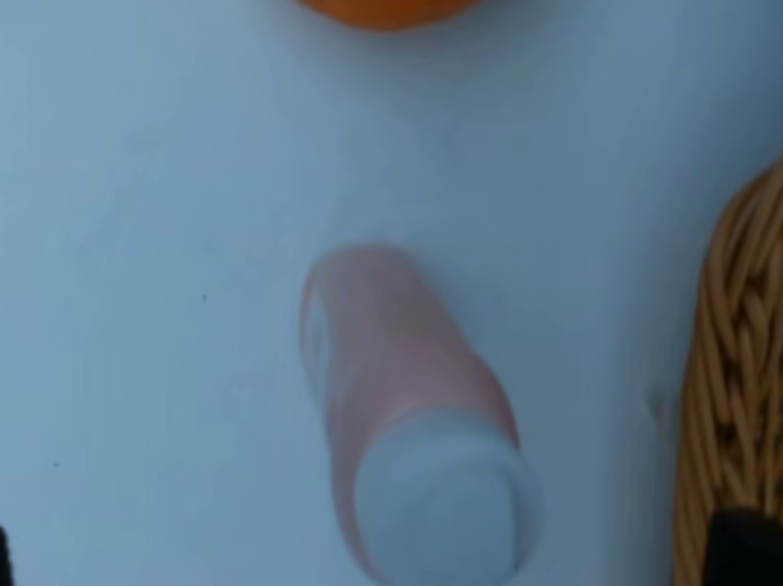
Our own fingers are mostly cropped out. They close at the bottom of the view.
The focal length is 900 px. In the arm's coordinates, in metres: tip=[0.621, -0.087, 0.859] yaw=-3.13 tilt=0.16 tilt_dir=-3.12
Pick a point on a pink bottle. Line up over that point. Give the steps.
Pink bottle: at (433, 479)
Spot straight below the gripper: (264, 277)
Gap right in the picture ≈ 0.015 m
Gap up in the picture ≈ 0.002 m
Picture right, in the arm's axes = (cos(yaw), sin(yaw)) = (cos(-3.13), sin(-3.13)) = (-1.000, -0.012)
Picture up, in the arm's axes = (-sin(yaw), cos(yaw)) = (0.012, -1.000)
Move = gap right × picture right + gap up × picture up = 0.015 × (-1.000, -0.012) + 0.002 × (0.012, -1.000) = (-0.015, -0.002) m
Goal = tip + move = (0.621, -0.087) + (-0.015, -0.002) = (0.606, -0.089) m
Length of the move = √((-0.015)² + (-0.002)²) = 0.015 m
Already lined up (within 0.02 m)? 0.015 < 0.02, so yes
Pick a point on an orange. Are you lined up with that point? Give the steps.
Orange: at (369, 0)
Spot straight below the gripper: (264, 277)
Gap right in the picture ≈ 0.024 m
Gap up in the picture ≈ 0.067 m
Picture right, in the arm's axes = (cos(yaw), sin(yaw)) = (cos(-3.13), sin(-3.13)) = (-1.000, -0.012)
Picture up, in the arm's axes = (-sin(yaw), cos(yaw)) = (0.012, -1.000)
Move = gap right × picture right + gap up × picture up = 0.024 × (-1.000, -0.012) + 0.067 × (0.012, -1.000) = (-0.023, -0.067) m
Goal = tip + move = (0.621, -0.087) + (-0.023, -0.067) = (0.598, -0.154) m
Length of the move = √((-0.023)² + (-0.067)²) = 0.071 m
Lined up (within 0.02 m)? 0.071 ≥ 0.02, so no
